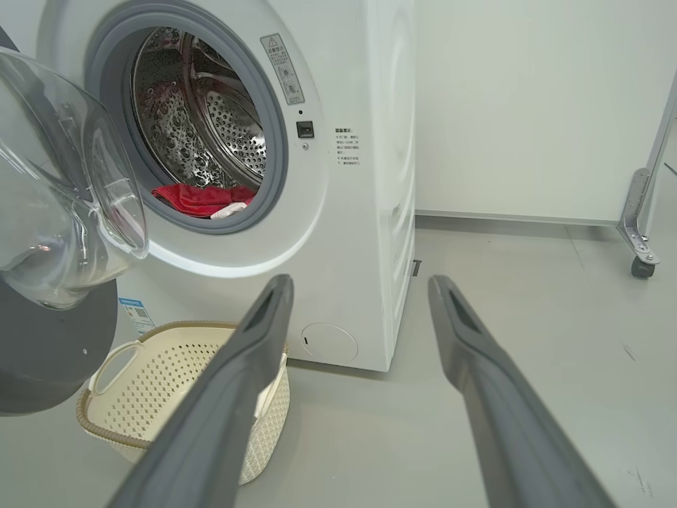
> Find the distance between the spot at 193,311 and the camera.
It's 68.9 cm away.
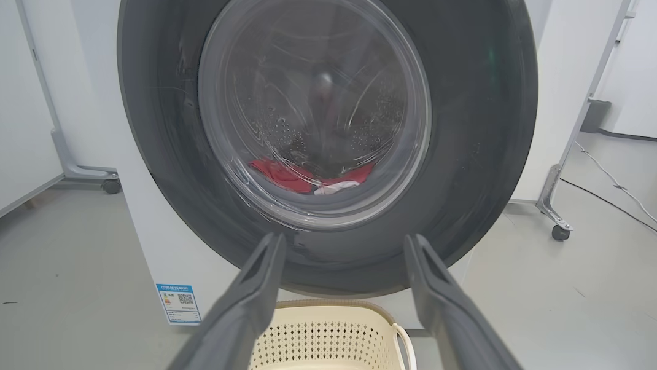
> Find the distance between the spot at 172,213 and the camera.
It's 49.7 cm away.
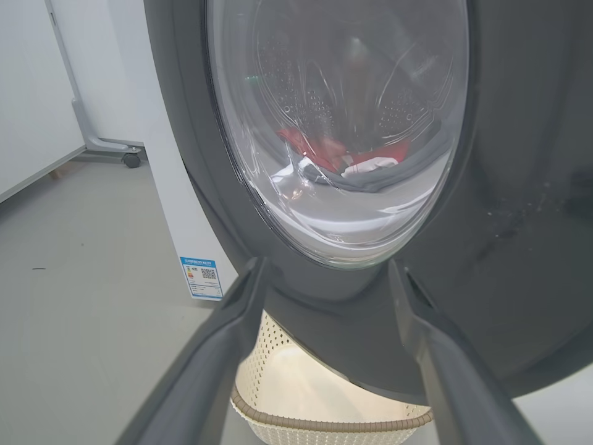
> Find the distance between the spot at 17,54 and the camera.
It's 91.4 cm away.
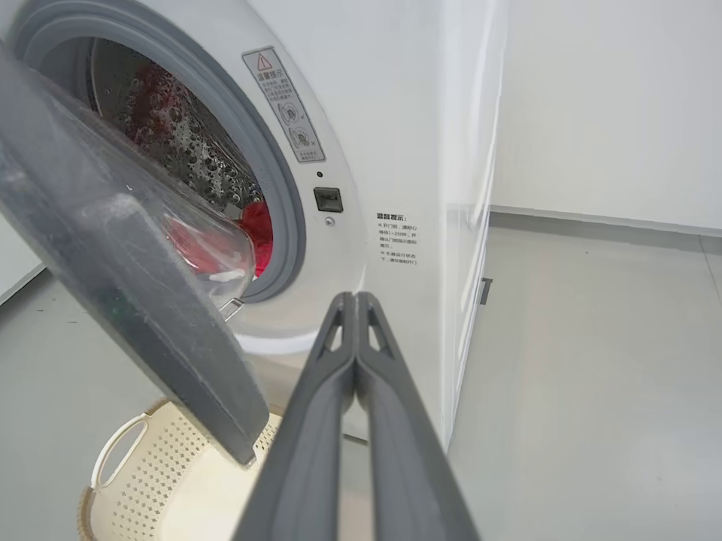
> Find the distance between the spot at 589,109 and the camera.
It's 68.0 cm away.
